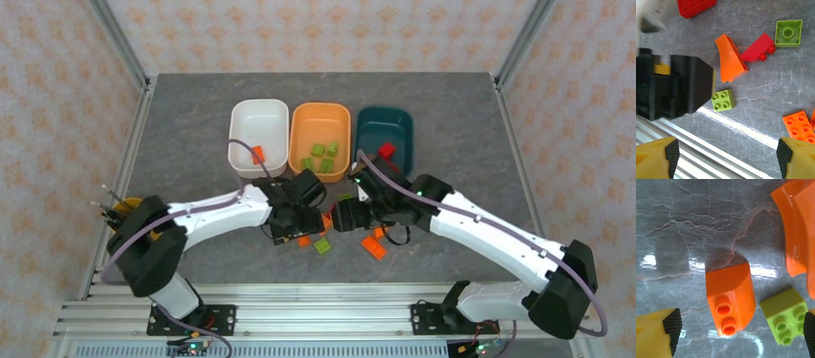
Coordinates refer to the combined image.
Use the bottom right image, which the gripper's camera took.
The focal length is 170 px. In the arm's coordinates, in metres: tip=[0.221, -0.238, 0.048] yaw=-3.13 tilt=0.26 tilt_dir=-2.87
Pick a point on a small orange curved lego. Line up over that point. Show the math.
Small orange curved lego: pixel (730, 298)
Spot straight below the gripper: (738, 305)
Offset right in the image ~ -0.005 m
Offset up in the image ~ 0.006 m
Image right, in the arm's axes = (cos(yaw), sin(yaw)) = (cos(-3.13), sin(-3.13)) = (-1.000, -0.012)
Image up, in the arm's axes = (-sin(yaw), cos(yaw)) = (0.012, -1.000)
Move = offset right * image right + offset up * image up = -0.005 * (-1.000, -0.012) + 0.006 * (0.012, -1.000) = (0.005, -0.006) m
Target = tip + move = (0.221, -0.238) + (0.005, -0.006) = (0.226, -0.244) m
Distance to move = sqrt(0.005**2 + (-0.006)**2) = 0.008 m
Lined up before the move (within 0.02 m)? 0.008 < 0.02, so yes
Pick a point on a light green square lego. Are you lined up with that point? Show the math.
Light green square lego: pixel (784, 315)
Spot straight below the gripper: (738, 305)
Offset right in the image ~ 0.036 m
Offset up in the image ~ -0.023 m
Image right, in the arm's axes = (cos(yaw), sin(yaw)) = (cos(-3.13), sin(-3.13)) = (-1.000, -0.012)
Image up, in the arm's axes = (-sin(yaw), cos(yaw)) = (0.012, -1.000)
Move = offset right * image right + offset up * image up = 0.036 * (-1.000, -0.012) + (-0.023) * (0.012, -1.000) = (-0.036, 0.023) m
Target = tip + move = (0.221, -0.238) + (-0.036, 0.023) = (0.185, -0.215) m
Distance to move = sqrt((-0.036)**2 + 0.023**2) = 0.043 m
Lined up (within 0.02 m)? 0.043 >= 0.02, so no
